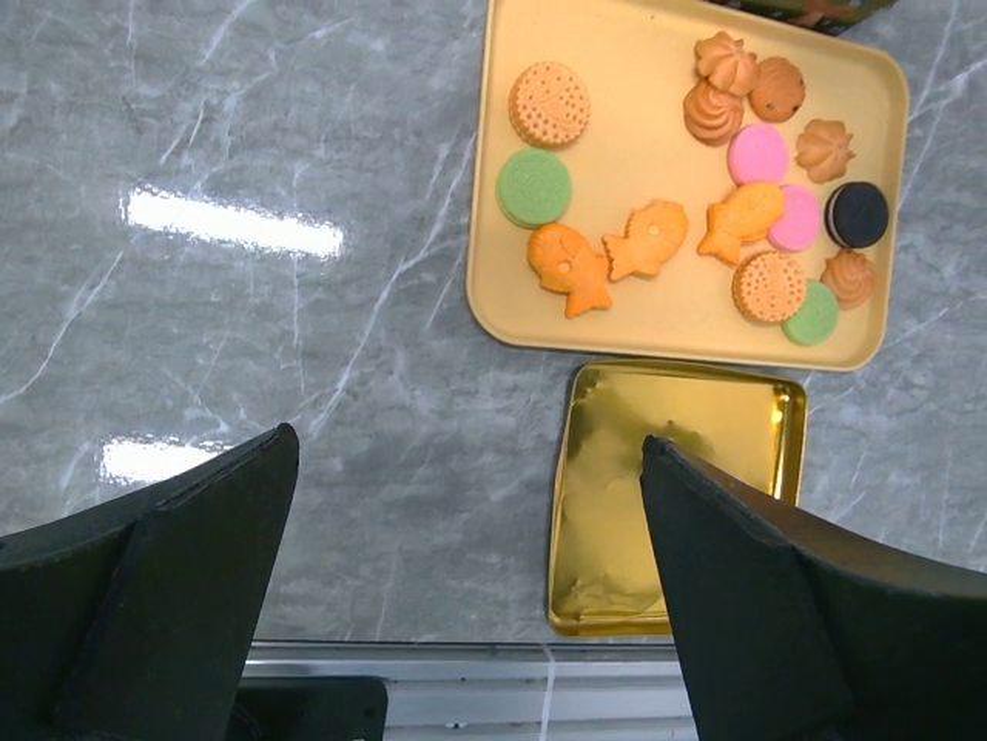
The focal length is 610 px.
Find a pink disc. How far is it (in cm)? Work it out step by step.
Position in the image: (759, 150)
Endpoints: (758, 124), (758, 179)
Apparent span = 179 - 124 = 55 px
True span ≈ 3.6 cm
Distance from the camera = focal length * true span / apparent span = 610 * 3.6 / 55 = 39.9 cm
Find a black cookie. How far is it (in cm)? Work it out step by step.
Position in the image: (858, 215)
Endpoints: (858, 182), (858, 247)
Apparent span = 247 - 182 = 65 px
True span ≈ 4.4 cm
Distance from the camera = focal length * true span / apparent span = 610 * 4.4 / 65 = 41.3 cm
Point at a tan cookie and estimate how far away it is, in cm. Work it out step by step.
Position in the image: (549, 96)
Endpoints: (549, 62), (549, 147)
Apparent span = 147 - 62 = 85 px
True span ≈ 4.9 cm
Distance from the camera = focal length * true span / apparent span = 610 * 4.9 / 85 = 35.2 cm
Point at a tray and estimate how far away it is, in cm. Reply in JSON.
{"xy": [636, 155], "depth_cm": 37.6}
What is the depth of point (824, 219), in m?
0.42
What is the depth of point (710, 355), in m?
0.40
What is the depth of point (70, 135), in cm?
29.5
